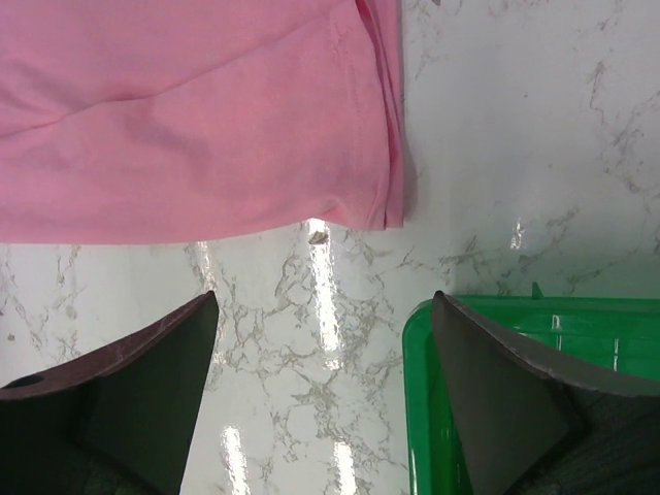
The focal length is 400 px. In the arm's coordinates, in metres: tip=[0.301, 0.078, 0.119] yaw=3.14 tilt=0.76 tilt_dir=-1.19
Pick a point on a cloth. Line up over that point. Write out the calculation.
Cloth: at (163, 121)
Going straight down, the gripper lands at: (383, 253)
Error right in the picture ≈ -0.155 m
Error up in the picture ≈ 0.088 m
Picture right, in the arm's axes = (cos(yaw), sin(yaw)) = (cos(3.14), sin(3.14)) = (-1.000, 0.002)
Picture up, in the arm's axes = (-sin(yaw), cos(yaw)) = (-0.002, -1.000)
Move = error right × picture right + error up × picture up = -0.155 × (-1.000, 0.002) + 0.088 × (-0.002, -1.000) = (0.155, -0.088) m
New position = tip + move = (0.301, 0.078) + (0.155, -0.088) = (0.456, -0.010) m
Length of the move = √(0.155² + (-0.088)²) = 0.178 m
Lined up to begin with (within 0.02 m)? 0.178 ≥ 0.02, so no
